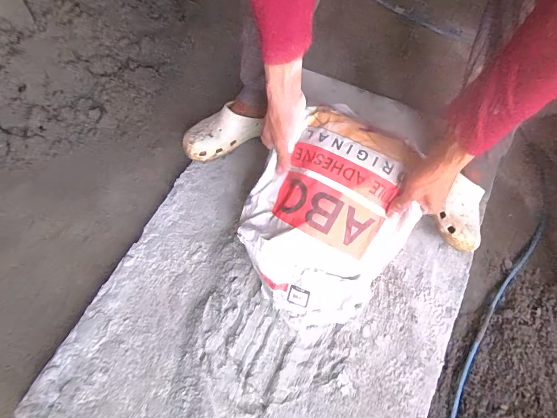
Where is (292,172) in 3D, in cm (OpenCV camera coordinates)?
(2.4, -6.0, 54.4)

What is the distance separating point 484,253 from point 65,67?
1059 millimetres

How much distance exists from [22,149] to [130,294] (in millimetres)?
447

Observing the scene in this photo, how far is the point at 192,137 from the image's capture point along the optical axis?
72.7 cm

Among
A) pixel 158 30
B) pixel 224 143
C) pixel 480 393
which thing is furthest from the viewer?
pixel 158 30

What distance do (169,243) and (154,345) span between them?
0.648ft

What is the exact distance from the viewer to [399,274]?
25.89 inches

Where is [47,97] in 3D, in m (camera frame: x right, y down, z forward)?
(-0.547, -0.263, 0.809)

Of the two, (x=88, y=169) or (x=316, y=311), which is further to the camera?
(x=88, y=169)

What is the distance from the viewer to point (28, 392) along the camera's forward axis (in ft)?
1.915

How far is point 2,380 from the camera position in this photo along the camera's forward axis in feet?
2.078

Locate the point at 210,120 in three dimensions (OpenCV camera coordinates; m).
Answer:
(-0.153, -0.201, 0.759)

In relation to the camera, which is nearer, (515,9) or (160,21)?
(515,9)

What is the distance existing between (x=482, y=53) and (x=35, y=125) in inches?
37.13

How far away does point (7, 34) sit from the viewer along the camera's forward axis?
780 millimetres

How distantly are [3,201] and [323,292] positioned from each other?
2.365ft

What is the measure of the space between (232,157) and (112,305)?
39.1cm

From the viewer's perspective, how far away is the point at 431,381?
0.579 metres

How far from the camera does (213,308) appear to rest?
627 mm

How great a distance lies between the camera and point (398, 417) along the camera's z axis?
1.839 ft

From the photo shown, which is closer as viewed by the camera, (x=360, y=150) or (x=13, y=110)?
(x=360, y=150)

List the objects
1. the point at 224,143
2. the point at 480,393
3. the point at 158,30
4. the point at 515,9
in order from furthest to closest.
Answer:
the point at 158,30
the point at 224,143
the point at 480,393
the point at 515,9

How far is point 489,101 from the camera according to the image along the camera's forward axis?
1.212 ft
